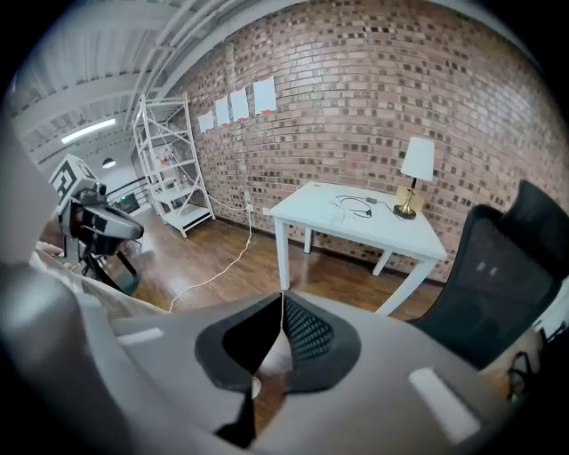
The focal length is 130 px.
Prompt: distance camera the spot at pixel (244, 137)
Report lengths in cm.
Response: 115.2 centimeters

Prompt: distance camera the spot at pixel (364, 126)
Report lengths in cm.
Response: 68.6 centimeters

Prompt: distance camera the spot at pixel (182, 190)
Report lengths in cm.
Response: 164.7 centimeters

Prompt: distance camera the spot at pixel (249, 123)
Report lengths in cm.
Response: 105.3 centimeters

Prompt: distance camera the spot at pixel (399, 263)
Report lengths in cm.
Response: 99.4 centimeters

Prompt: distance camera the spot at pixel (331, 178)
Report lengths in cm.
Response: 98.7 centimeters

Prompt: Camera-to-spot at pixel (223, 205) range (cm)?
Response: 186.9 centimeters

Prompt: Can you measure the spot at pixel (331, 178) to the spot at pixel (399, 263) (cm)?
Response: 100.9 centimeters

